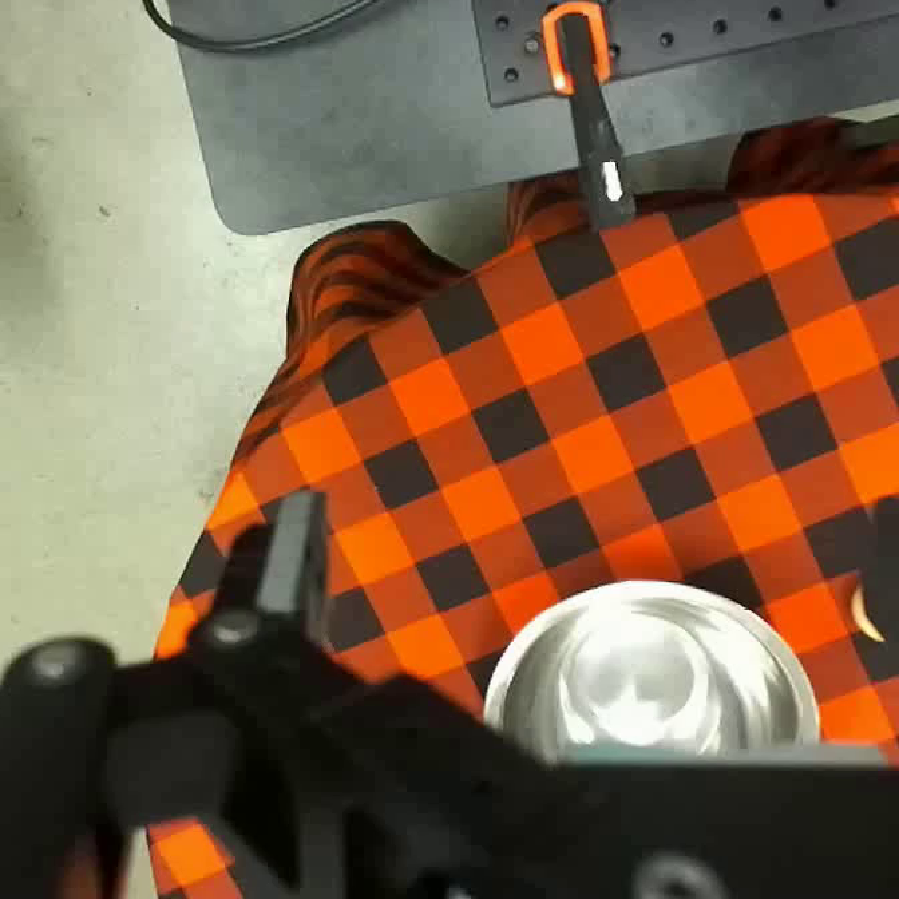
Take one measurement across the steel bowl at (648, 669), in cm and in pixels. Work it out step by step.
True size ≈ 18.3 cm
Edges: (492, 674), (798, 663)
Apparent size = √((798 − 492)² + (674 − 663)²) = 306 px
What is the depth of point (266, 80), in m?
0.515
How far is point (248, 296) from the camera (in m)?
1.460
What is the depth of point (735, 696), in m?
0.660
